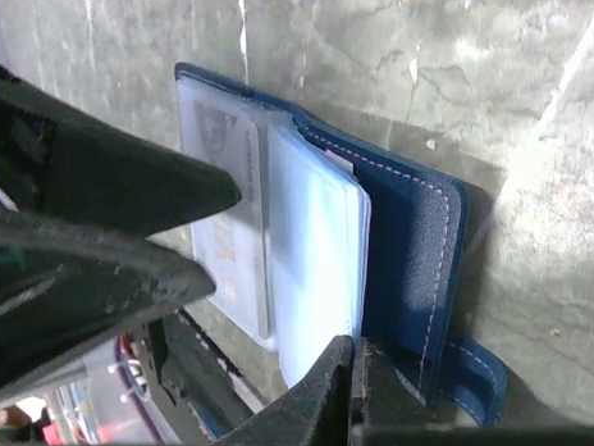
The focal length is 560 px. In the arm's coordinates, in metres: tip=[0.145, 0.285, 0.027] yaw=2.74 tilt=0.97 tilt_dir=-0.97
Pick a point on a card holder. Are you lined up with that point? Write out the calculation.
Card holder: pixel (451, 368)
Spot straight below the gripper: (412, 330)
Error right in the image ≈ 0.019 m
Error up in the image ≈ -0.003 m
Image right, in the arm's axes = (cos(yaw), sin(yaw)) = (cos(2.74), sin(2.74)) = (-0.920, 0.391)
Image up, in the arm's axes = (-sin(yaw), cos(yaw)) = (-0.391, -0.920)
Move = error right · image right + error up · image up = 0.019 · (-0.920, 0.391) + (-0.003) · (-0.391, -0.920) = (-0.016, 0.010) m
Goal = tip + move = (0.145, 0.285) + (-0.016, 0.010) = (0.129, 0.295) m
Length of the move = √((-0.016)² + 0.010²) = 0.019 m
Lined up (within 0.02 m)? 0.019 < 0.02, so yes
